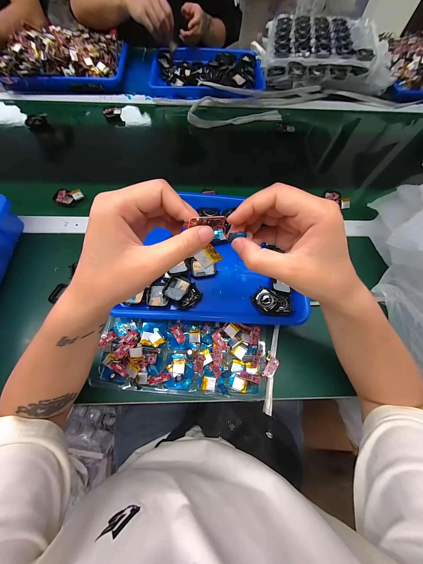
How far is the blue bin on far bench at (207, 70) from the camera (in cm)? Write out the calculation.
Endpoints: (150, 75), (263, 75)
Real size ≈ 32.9 cm
Size in pixels = 263 - 150 = 113 px
Focal length ≈ 200 px
Depth = focal length · real size / size in pixels = 200 · 32.9 / 113 = 58.2 cm
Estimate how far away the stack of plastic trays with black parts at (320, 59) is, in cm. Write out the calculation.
Endpoints: (264, 50), (390, 57)
Real size ≈ 36.8 cm
Size in pixels = √((390 - 264)² + (57 - 50)²) = 126 px
Depth = focal length · real size / size in pixels = 200 · 36.8 / 126 = 58.4 cm
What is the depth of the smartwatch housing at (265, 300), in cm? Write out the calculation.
Endpoints: (253, 295), (277, 305)
Real size ≈ 4.2 cm
Size in pixels = √((277 - 253)² + (305 - 295)²) = 26 px
Depth = focal length · real size / size in pixels = 200 · 4.2 / 26 = 32.3 cm
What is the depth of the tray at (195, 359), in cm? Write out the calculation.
Endpoints: (100, 356), (278, 364)
Real size ≈ 27.4 cm
Size in pixels = √((278 - 100)² + (364 - 356)²) = 178 px
Depth = focal length · real size / size in pixels = 200 · 27.4 / 178 = 30.8 cm
